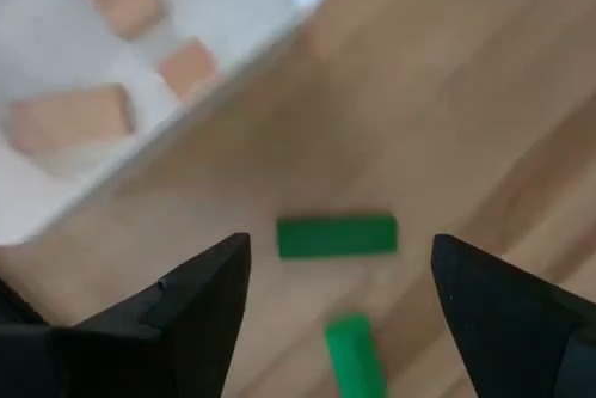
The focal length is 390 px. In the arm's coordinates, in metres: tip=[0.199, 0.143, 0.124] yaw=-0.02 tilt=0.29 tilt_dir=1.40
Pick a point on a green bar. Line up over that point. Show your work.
Green bar: pixel (336, 236)
Where the gripper would land: (319, 203)
Gap right in the image: about 0.009 m
Gap up in the image: about -0.019 m
Image right, in the arm's axes = (cos(yaw), sin(yaw)) = (cos(-0.02), sin(-0.02)) = (1.000, -0.020)
Image up, in the arm's axes = (-sin(yaw), cos(yaw)) = (0.020, 1.000)
Move = gap right * image right + gap up * image up = 0.009 * (1.000, -0.020) + (-0.019) * (0.020, 1.000) = (0.009, -0.019) m
New position = tip + move = (0.199, 0.143) + (0.009, -0.019) = (0.208, 0.124) m
Distance to move = sqrt(0.009^2 + (-0.019)^2) = 0.021 m
Lined up before moving (within 0.02 m)? 0.021 >= 0.02, so no
